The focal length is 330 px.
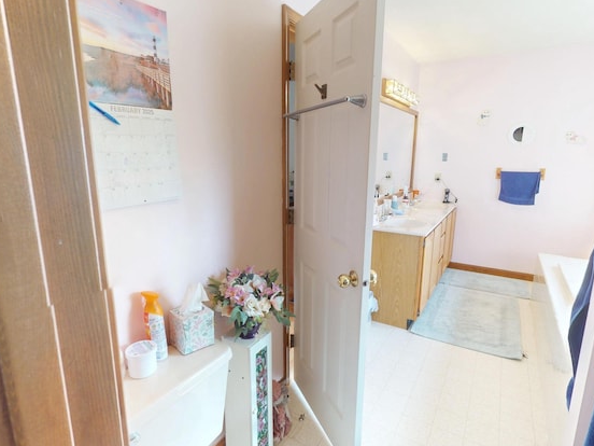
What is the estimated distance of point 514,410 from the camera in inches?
73.6

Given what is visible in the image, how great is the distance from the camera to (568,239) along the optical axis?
3.54 m

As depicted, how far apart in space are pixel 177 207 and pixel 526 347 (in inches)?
106

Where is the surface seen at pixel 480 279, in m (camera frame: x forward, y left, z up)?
(3.81, -2.12, -0.65)

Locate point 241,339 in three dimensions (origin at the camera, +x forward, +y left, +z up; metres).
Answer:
(1.36, 0.23, -0.48)

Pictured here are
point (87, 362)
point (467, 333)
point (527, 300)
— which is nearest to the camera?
point (87, 362)

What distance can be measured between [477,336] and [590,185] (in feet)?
7.06

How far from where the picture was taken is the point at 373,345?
98.9 inches

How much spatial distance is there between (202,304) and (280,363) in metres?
0.90

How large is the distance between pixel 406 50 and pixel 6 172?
385 cm

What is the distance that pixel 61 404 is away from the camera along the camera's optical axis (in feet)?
0.87

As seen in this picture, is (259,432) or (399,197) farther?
(399,197)

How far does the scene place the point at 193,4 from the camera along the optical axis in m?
1.16

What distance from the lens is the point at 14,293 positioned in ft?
0.76

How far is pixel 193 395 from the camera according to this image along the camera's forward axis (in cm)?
107

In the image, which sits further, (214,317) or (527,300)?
(527,300)

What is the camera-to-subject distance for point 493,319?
288 centimetres

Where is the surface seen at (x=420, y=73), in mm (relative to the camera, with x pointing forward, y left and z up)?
(3935, -1472, 1782)

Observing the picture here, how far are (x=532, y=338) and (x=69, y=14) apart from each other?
328 centimetres

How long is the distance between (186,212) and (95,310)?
3.31 ft

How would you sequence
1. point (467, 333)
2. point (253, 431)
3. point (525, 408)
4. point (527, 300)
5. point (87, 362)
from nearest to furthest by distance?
point (87, 362) < point (253, 431) < point (525, 408) < point (467, 333) < point (527, 300)

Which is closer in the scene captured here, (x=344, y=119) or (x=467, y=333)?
(x=344, y=119)

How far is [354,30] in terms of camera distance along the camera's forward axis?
117 centimetres
